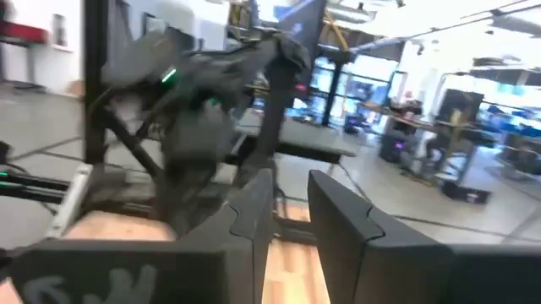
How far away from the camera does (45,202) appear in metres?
0.59

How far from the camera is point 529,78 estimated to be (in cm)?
413.7

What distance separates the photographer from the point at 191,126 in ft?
0.94

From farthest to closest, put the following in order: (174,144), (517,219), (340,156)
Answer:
(517,219) > (340,156) > (174,144)

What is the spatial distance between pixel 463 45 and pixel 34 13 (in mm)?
6763

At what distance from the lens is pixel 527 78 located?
413.9cm

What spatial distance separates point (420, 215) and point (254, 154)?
10.331ft

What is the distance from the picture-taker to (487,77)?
432.2 cm

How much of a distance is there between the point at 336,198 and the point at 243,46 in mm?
406

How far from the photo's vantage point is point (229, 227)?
0.06 metres

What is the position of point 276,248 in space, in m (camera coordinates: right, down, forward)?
(0.019, 0.211, 0.601)

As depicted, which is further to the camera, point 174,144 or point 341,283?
point 174,144

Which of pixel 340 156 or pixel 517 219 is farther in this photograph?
pixel 517 219

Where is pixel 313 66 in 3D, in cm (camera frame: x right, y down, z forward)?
(15.3, -29.7, 92.9)

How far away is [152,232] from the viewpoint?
1.863 ft

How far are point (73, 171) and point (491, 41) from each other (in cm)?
585.0

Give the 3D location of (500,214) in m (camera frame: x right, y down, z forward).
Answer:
(3.059, 0.812, 3.547)

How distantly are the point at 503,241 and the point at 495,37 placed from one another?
317.0cm

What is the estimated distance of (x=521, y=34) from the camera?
4.03m

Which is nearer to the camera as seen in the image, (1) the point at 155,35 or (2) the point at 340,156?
(1) the point at 155,35

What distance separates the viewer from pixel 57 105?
14.258 feet

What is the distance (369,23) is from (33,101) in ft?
18.39

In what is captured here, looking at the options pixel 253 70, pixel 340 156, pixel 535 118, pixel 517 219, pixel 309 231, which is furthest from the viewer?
pixel 535 118
